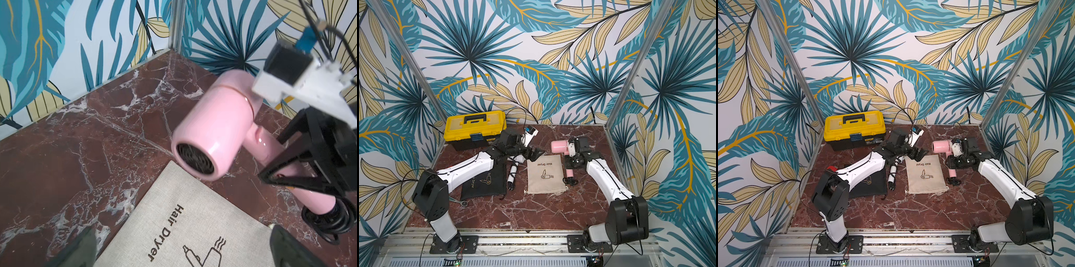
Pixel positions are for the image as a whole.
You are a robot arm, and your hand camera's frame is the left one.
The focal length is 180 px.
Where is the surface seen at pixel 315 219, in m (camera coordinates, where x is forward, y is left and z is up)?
(0.220, -0.175, -0.104)

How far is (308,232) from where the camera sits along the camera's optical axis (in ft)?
1.06

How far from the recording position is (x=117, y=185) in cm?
32.7

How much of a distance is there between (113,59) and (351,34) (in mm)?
590

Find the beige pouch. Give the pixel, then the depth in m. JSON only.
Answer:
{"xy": [176, 235], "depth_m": 0.291}

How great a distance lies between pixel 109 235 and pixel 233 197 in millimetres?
230

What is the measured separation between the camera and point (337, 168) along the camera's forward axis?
0.483 feet

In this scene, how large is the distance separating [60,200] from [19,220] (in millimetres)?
56

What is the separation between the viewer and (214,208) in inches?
12.62

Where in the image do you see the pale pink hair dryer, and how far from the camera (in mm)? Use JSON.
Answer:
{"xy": [214, 129], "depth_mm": 171}

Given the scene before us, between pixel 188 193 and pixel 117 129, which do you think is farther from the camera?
pixel 117 129

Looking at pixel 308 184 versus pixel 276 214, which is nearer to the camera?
pixel 308 184

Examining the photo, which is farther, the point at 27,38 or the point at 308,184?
the point at 27,38

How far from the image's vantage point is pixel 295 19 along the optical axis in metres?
0.43

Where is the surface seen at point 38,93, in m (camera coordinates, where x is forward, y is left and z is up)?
(0.387, 0.302, 0.080)

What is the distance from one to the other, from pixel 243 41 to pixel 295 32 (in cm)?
13.9

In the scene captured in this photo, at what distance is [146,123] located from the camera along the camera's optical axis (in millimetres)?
422

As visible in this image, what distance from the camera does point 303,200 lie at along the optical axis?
0.21 m

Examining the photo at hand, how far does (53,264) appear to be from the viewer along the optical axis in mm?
70
